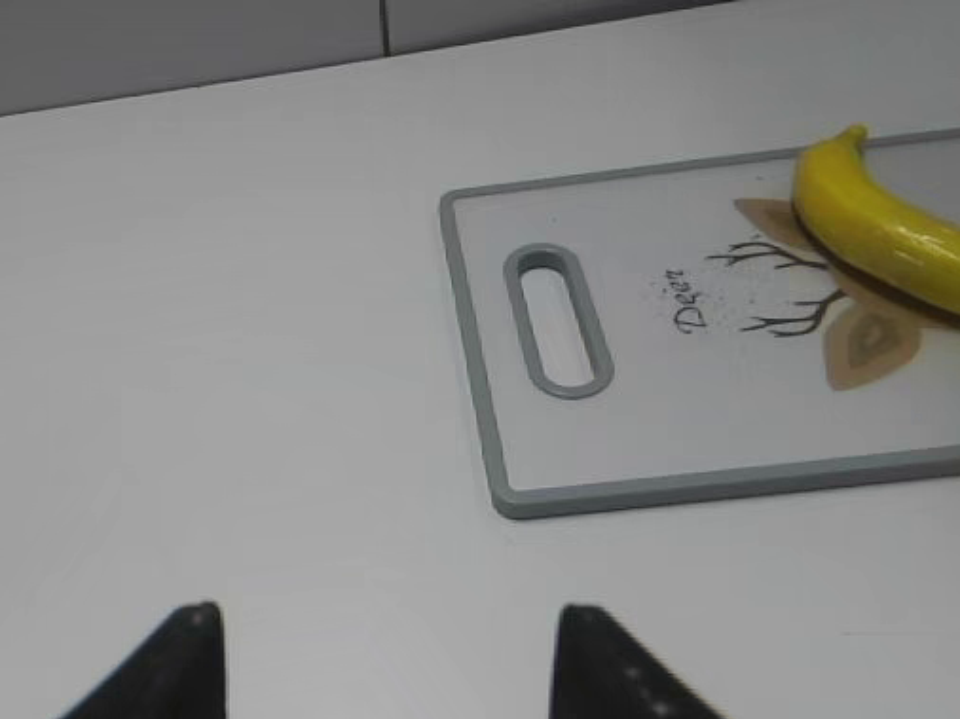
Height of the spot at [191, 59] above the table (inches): 0.7
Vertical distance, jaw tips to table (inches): 8.9
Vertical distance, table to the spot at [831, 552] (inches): 0.0
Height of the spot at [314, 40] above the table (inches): 0.7
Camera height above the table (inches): 13.3
